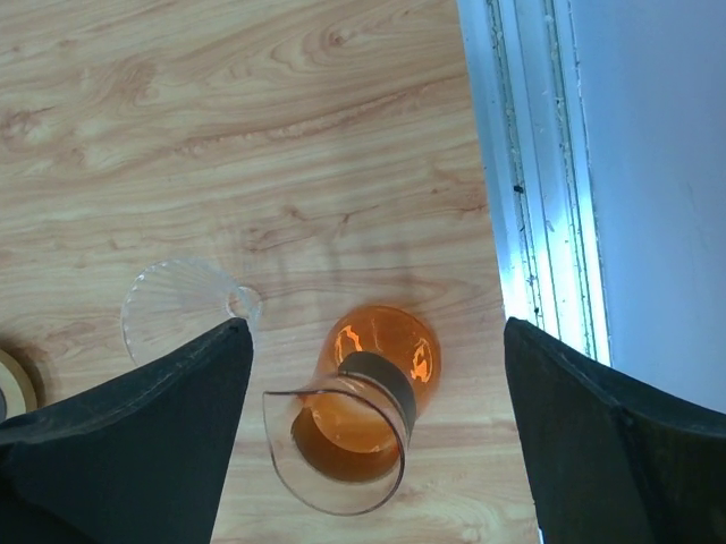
(1) Could you work out the distance between point (589, 239) and point (452, 350), in centimeters?
Solution: 12.6 cm.
(2) Which has the larger distance to the camera, point (470, 142) or point (96, 282)?
Solution: Point (96, 282).
(3) How much distance separates the camera from point (470, 75), in centimeters?
Solution: 31.8 cm.
(4) So how far is point (579, 34) from point (470, 75), in centimeters?
Solution: 7.4 cm.
(5) Is distance camera to point (589, 239) smaller than 20 cm?
Solution: Nope.
(6) Point (405, 245) is how far from the camera, in centimeters?
Solution: 35.1 cm.
(7) Estimate how far from the lens point (452, 350) is. (Unit: centimeters)
Solution: 35.9 cm.
